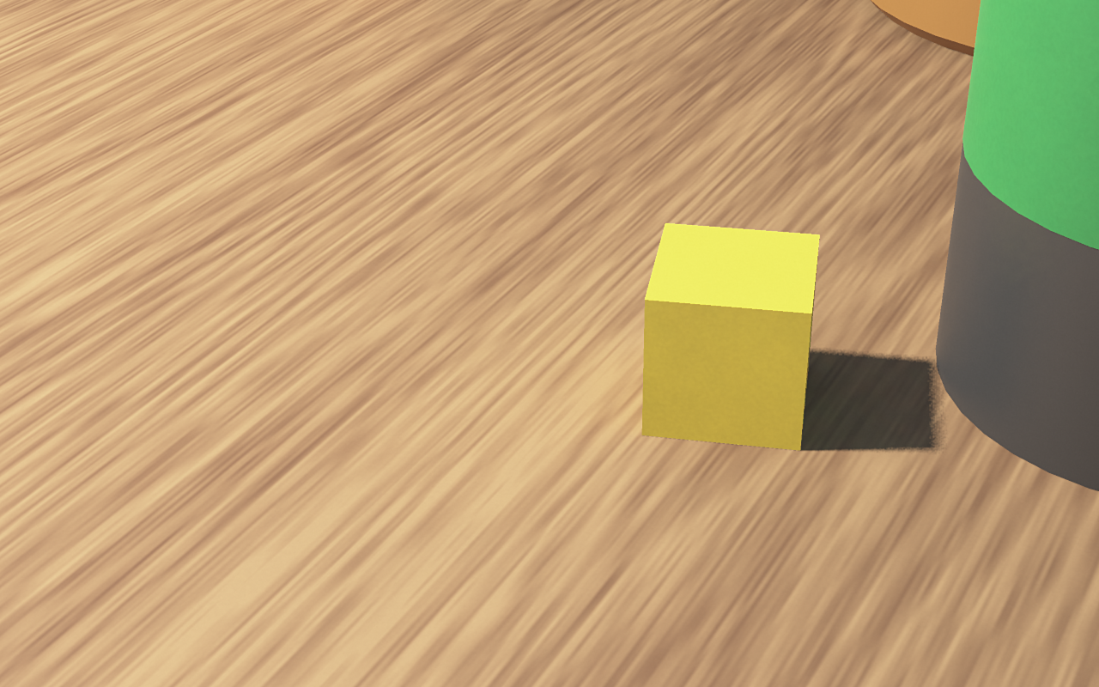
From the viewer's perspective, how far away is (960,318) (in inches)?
10.55

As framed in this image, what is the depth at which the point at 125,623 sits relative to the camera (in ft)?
0.76

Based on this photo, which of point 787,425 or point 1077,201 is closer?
point 1077,201

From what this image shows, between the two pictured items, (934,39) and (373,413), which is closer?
(373,413)

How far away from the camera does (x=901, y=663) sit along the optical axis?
0.22 m

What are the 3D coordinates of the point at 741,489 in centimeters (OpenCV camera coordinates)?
(3.0, 2.2, 25.5)

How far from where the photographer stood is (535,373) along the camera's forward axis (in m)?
0.28

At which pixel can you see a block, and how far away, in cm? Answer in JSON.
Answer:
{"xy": [729, 336], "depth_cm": 25.5}

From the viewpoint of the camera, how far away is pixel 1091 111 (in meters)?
0.23

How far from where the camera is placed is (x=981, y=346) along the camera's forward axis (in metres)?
0.26

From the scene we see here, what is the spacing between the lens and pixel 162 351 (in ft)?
0.95

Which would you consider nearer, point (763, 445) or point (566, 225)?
point (763, 445)

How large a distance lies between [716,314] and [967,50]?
6.99 inches

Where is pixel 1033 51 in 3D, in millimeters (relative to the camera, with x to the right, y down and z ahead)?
(68, -41, 234)

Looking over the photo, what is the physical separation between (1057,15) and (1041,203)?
0.092ft

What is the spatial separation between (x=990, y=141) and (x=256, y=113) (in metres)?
0.19

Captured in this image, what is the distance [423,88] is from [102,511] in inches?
6.50

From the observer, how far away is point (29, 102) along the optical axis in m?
0.38
